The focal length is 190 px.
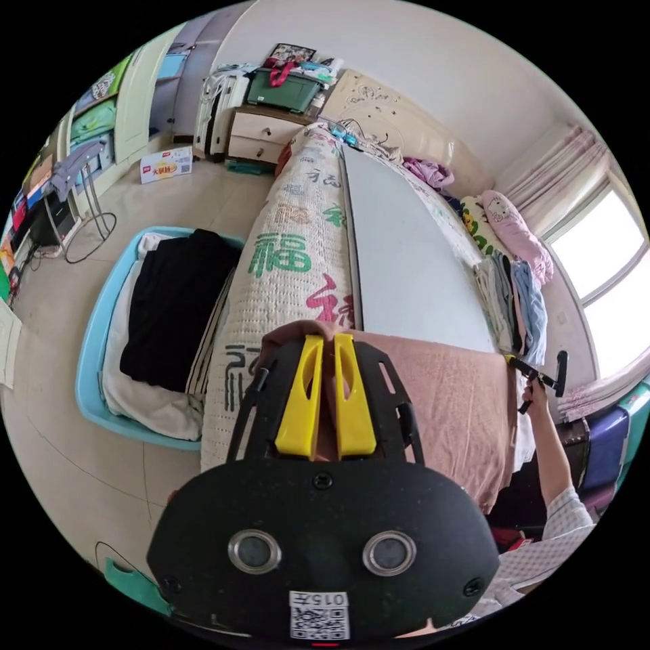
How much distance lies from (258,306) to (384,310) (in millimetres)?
199

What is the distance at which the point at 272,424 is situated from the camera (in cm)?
6.7

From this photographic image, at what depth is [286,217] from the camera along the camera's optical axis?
1.140 ft

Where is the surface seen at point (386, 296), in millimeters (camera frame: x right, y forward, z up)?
(106, 325, 63)

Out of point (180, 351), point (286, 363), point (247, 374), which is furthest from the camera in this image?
point (180, 351)

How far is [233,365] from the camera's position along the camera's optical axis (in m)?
0.20

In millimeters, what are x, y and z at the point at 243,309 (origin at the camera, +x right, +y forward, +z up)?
(-112, 237, 29)

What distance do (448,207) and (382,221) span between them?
143.9cm

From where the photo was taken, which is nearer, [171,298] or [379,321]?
[379,321]

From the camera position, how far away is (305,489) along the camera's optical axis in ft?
0.14

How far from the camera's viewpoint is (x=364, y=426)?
0.07 metres

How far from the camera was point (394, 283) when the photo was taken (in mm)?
353

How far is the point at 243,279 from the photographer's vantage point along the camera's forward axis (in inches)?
10.40

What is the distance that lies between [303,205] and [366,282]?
0.25 metres

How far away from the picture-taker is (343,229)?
1.277 ft

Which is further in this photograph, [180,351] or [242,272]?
[180,351]

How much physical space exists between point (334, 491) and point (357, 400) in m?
0.04

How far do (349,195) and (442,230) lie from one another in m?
0.59

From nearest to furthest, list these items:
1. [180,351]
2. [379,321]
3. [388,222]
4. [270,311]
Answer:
[270,311] < [379,321] < [180,351] < [388,222]

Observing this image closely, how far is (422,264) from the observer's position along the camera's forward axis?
0.46 metres

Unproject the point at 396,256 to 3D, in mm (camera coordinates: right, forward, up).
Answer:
(160, 404, 174)

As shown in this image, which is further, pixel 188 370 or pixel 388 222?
pixel 388 222

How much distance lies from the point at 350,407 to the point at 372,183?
32.71 inches
